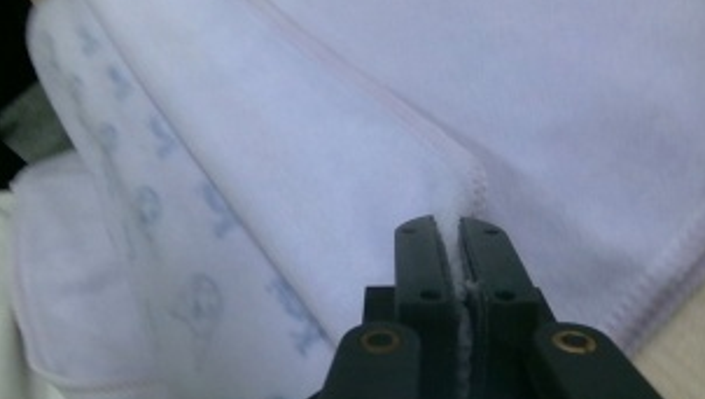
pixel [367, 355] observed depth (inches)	2.6
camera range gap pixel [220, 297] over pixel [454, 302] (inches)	3.8
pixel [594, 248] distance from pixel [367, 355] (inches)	2.9
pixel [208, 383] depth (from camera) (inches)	6.5
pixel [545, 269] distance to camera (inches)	4.7
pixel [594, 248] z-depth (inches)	4.4
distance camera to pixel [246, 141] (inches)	7.1
